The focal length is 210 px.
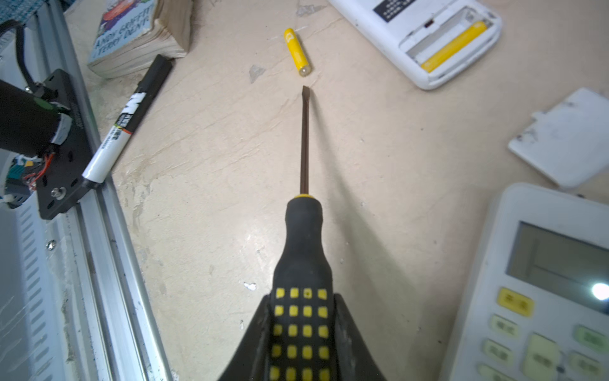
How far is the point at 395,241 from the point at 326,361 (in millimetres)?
87

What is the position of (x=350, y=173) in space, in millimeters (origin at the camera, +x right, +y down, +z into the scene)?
(34, -9, 148)

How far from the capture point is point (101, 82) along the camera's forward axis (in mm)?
269

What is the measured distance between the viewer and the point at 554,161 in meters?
0.113

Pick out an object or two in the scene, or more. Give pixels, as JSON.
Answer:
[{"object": "white bay cover", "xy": [567, 138]}]

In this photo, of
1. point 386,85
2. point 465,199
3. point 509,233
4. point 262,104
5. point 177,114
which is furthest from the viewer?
point 177,114

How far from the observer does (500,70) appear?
0.135m

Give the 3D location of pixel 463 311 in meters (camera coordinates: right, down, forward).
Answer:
(0.081, 0.057, 0.106)

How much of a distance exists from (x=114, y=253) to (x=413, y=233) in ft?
0.827

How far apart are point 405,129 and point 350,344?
127 millimetres

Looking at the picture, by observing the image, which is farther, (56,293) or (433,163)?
(56,293)

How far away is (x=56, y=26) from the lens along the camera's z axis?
349 mm

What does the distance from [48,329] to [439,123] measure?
1.188 feet

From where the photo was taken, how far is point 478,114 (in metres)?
0.133

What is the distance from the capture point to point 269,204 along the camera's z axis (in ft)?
0.527

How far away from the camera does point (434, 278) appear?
121 millimetres

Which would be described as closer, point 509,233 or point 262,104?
point 509,233

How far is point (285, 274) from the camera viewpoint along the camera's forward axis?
80 mm
